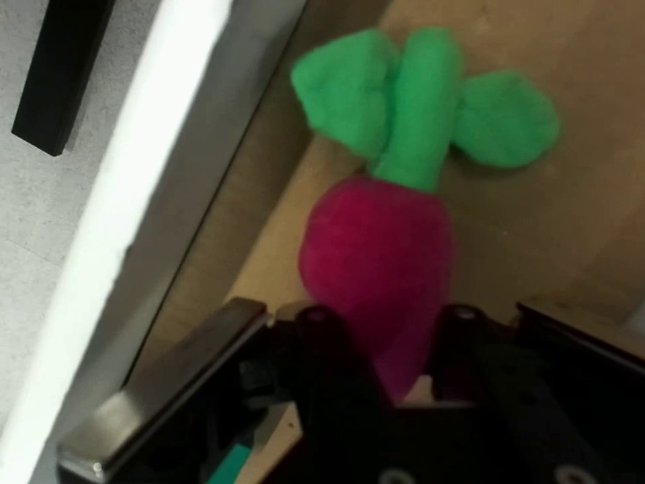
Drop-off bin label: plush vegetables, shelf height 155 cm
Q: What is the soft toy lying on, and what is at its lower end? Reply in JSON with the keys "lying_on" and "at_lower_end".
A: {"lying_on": "a brown, cardboard-like surface", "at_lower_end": "a dark gripper"}
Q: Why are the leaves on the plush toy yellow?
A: They aren't yellow; the toy's leaves are green.
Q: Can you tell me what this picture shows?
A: A close-up view of a magenta plush root vegetable with a green leafy top on a brown surface, with a dark gripper at its pointed end and a white edge to the left.
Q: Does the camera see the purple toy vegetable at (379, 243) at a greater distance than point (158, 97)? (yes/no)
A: Yes
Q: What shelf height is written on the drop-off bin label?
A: 155 cm
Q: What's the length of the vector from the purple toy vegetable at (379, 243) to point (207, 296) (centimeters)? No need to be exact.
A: 9
